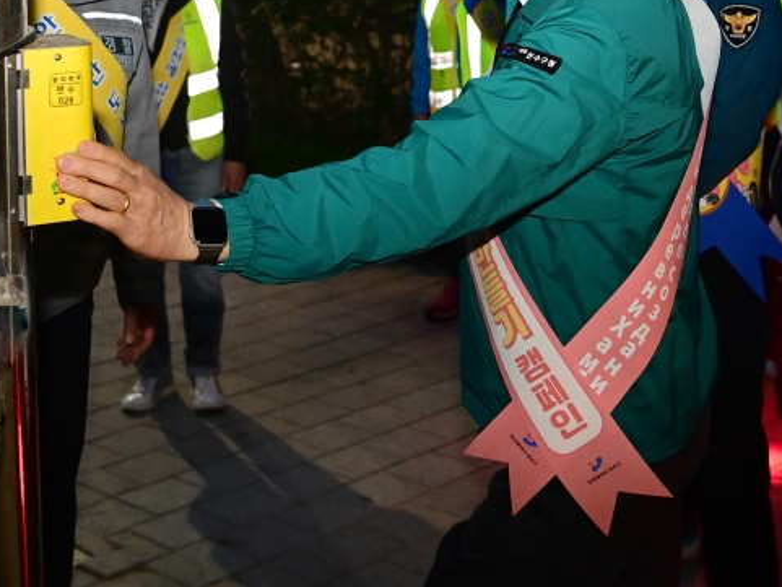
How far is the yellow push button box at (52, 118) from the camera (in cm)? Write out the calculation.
Edge pixels: (56, 34), (56, 222)
True span ≈ 26.1 cm
Span in pixels = 222 − 34 = 188 px
Focal length ≈ 1610 px
Distance from the camera = focal length × true span ÷ span in pixels = 1610 × 26.1 ÷ 188 = 223.5 cm
